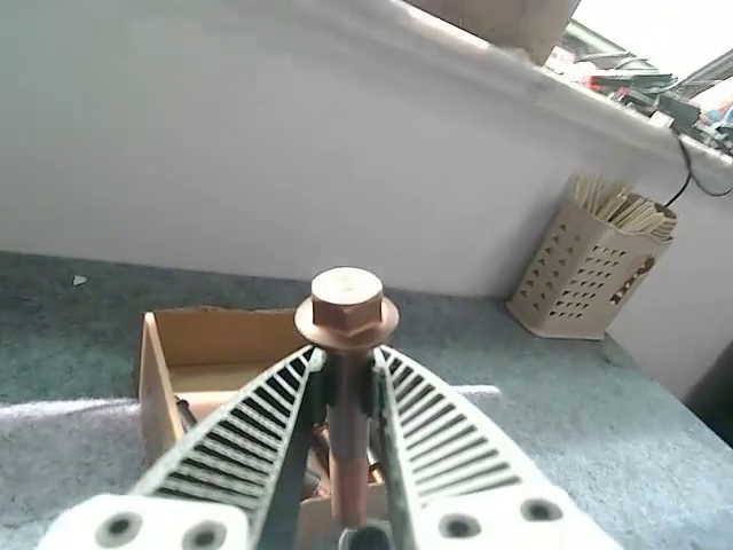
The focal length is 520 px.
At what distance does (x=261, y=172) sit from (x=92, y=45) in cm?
15.5

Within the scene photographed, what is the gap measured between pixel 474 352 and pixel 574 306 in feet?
0.574

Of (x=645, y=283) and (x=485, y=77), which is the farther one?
(x=645, y=283)

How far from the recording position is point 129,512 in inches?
2.89

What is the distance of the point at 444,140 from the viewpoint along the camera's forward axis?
1.689ft

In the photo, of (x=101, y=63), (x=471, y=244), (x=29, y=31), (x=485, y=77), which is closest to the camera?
(x=29, y=31)

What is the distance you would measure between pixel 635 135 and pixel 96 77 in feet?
1.819

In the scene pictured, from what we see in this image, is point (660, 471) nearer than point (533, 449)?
No

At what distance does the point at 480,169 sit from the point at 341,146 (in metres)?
0.166

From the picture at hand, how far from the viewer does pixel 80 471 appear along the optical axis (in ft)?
0.942

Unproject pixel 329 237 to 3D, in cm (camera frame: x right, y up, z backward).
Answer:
(-3.8, 3.8, -52.7)

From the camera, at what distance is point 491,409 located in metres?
0.477

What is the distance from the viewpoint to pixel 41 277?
1.327ft

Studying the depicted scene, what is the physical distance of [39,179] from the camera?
39.0 centimetres

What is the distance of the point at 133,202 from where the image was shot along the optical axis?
429 millimetres

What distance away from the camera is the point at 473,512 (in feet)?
0.244

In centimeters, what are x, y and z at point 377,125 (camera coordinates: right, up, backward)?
(1.0, 13.8, -47.7)

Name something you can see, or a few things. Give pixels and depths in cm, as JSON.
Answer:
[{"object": "bolt", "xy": [346, 313], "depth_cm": 10.9}]
